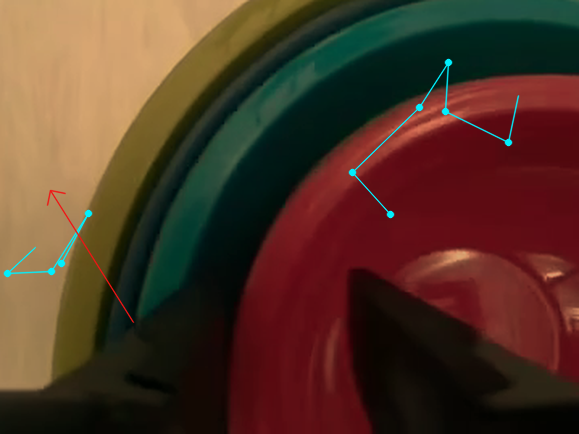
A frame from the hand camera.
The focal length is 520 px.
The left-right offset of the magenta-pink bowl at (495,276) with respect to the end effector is 5 cm to the right.
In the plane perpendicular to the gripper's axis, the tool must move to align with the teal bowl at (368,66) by 2 cm to the right and 4 cm up.
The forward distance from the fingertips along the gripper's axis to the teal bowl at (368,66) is 1 cm.
